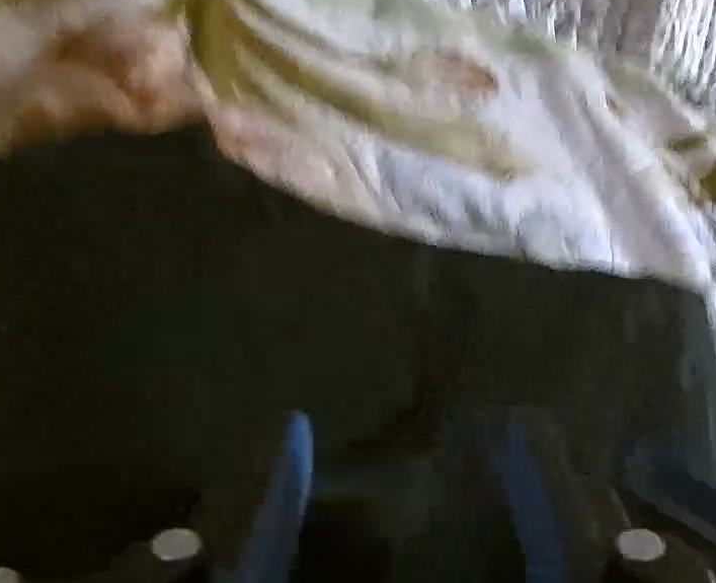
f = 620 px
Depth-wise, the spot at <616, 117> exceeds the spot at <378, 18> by 2.6 inches.
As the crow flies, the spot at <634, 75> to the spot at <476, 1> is 7.5 inches.
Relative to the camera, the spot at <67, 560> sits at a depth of 5.2 inches.
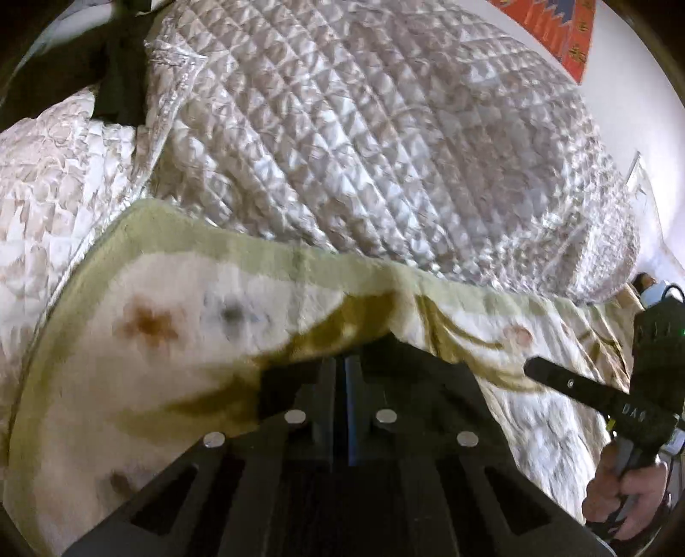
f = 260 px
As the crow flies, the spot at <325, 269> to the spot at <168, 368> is 8.4 inches.
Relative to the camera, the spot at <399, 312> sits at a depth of 11.5 inches.
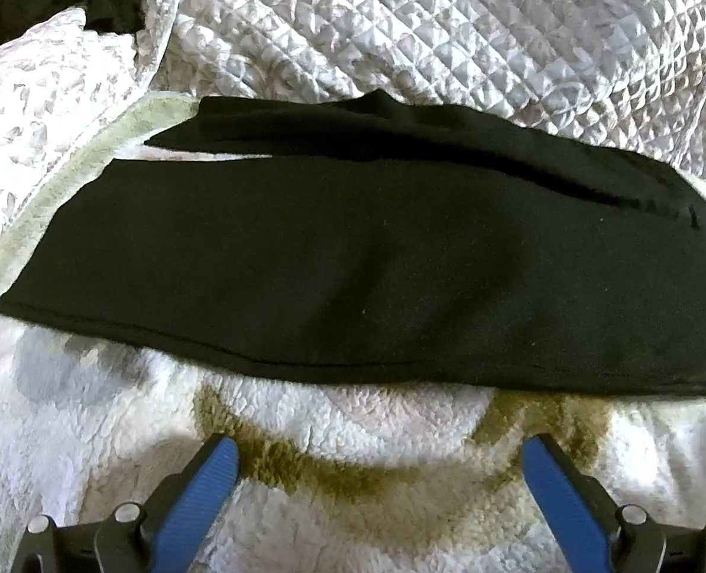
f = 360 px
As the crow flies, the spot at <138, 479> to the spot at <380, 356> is 3.8 inches.
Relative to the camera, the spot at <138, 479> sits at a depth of 3.6 inches.
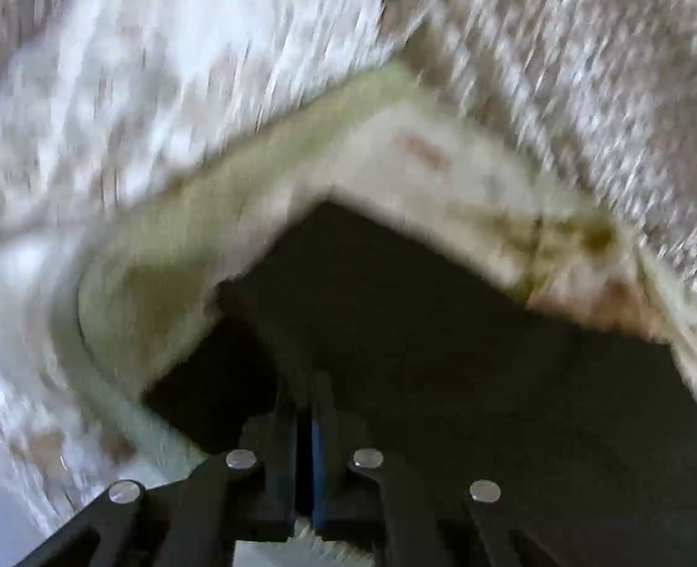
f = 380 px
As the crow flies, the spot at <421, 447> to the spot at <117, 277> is 5.5 inches.
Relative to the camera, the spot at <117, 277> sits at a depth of 5.4 inches.
